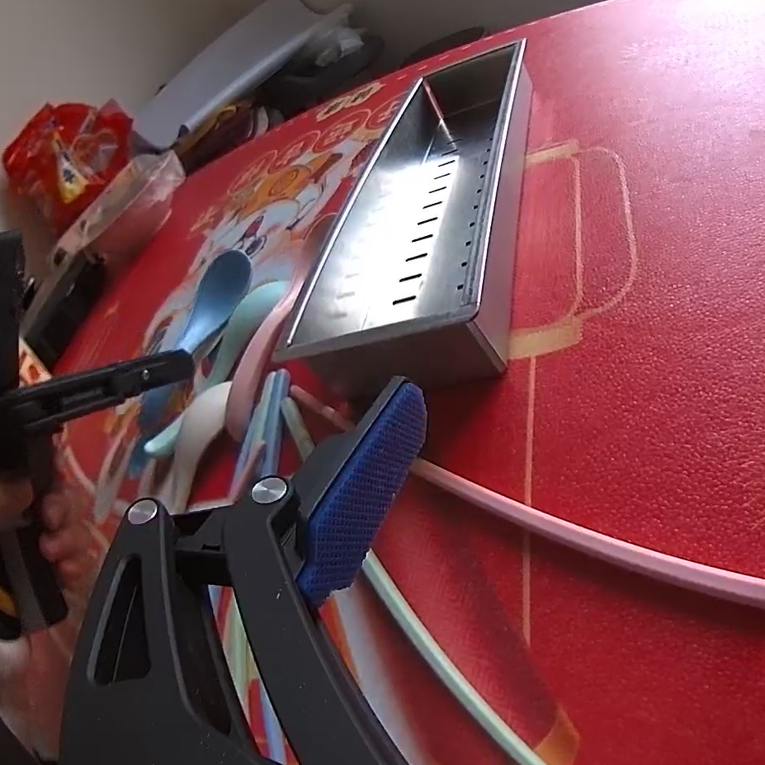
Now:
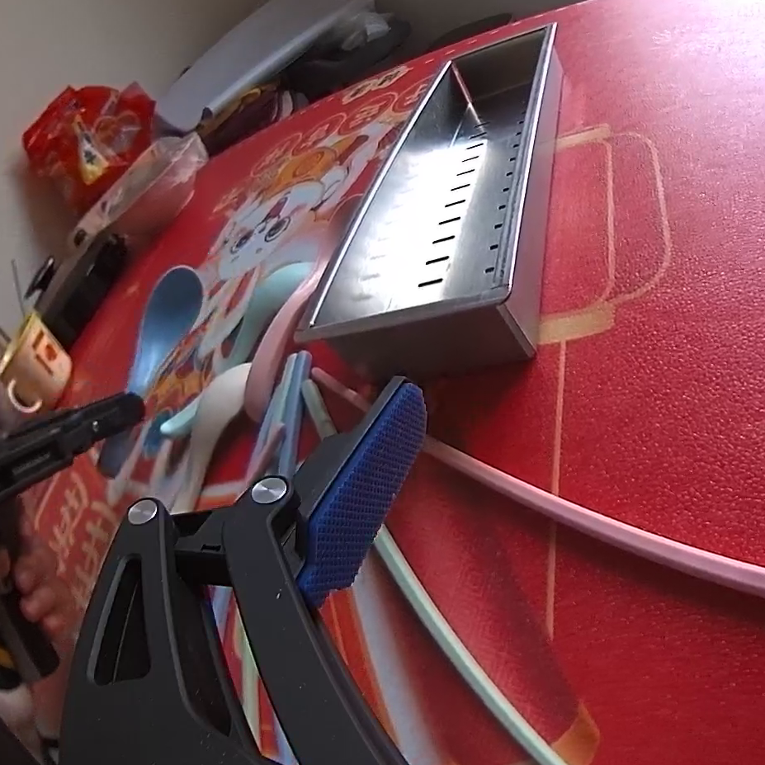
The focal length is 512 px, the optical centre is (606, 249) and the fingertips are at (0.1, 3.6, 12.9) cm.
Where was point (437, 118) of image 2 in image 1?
[409, 135]
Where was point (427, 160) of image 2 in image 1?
[399, 177]
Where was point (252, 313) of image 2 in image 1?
[230, 332]
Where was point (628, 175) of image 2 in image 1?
[595, 190]
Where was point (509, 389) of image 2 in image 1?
[481, 404]
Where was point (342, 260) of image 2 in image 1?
[317, 278]
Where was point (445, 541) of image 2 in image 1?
[423, 553]
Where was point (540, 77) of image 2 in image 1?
[510, 92]
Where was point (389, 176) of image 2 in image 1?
[363, 194]
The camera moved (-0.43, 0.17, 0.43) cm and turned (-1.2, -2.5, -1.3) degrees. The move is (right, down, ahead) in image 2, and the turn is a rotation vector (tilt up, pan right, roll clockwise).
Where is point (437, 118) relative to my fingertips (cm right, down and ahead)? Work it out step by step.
In image 1: (409, 135)
Lens distortion: too large to triangulate
Depth by eye ≈ 33.5 cm
Right of the camera ≈ -11.7 cm
Down from the camera ≈ -9.2 cm
From the fingertips = (right, down, depth) - fingertips = (-11.7, -9.2, 33.5) - (0.1, 3.6, 12.9) = (-11.8, -12.8, 20.6) cm
Between the fingers? no
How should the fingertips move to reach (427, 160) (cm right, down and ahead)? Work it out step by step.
In image 1: (399, 177)
Lens distortion: small
Corrected for the turn = (399, 177) rotated by (1.2, 2.5, 1.3) degrees = (426, 163)
Shift in y = 163 - 160 = 3 px, too small to triangulate
Depth by eye ≈ 30.8 cm
Right of the camera ≈ -11.4 cm
Down from the camera ≈ -5.7 cm
From the fingertips = (right, down, depth) - fingertips = (-11.4, -5.7, 30.8) - (0.1, 3.6, 12.9) = (-11.5, -9.3, 17.9) cm
Between the fingers? no
